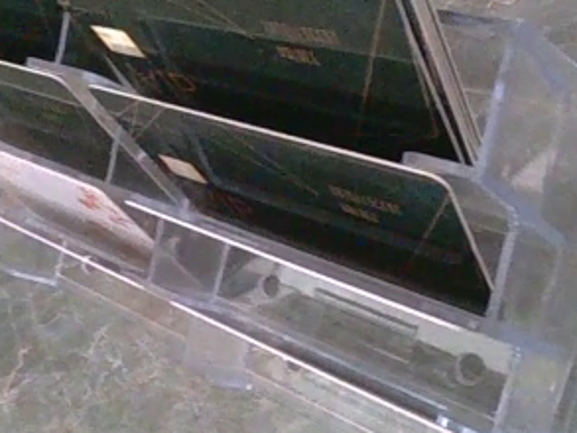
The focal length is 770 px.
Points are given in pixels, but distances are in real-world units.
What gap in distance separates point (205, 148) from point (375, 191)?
4.2 centimetres

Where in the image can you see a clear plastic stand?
[540,221]

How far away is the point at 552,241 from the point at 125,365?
18.2 cm

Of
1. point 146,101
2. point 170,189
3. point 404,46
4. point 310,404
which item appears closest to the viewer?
point 404,46

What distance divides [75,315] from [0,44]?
125mm

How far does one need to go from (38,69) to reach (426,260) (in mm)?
95

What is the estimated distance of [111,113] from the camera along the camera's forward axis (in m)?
0.169

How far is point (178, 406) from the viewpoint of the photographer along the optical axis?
0.877 ft

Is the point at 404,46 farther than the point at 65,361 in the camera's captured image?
No

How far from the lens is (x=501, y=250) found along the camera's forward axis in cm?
13.2

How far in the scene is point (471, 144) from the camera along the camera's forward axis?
0.125 m

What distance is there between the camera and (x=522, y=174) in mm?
125

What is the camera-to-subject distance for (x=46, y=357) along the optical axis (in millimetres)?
309

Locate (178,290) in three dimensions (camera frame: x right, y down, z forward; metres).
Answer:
(-0.029, 0.019, 0.207)

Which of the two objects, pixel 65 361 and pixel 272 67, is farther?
pixel 65 361

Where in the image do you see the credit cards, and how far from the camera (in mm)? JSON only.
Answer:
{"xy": [245, 38], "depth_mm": 130}

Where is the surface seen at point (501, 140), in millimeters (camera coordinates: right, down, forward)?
(32, -11, 114)

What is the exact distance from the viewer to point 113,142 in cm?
18.6

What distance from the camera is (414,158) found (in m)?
0.117
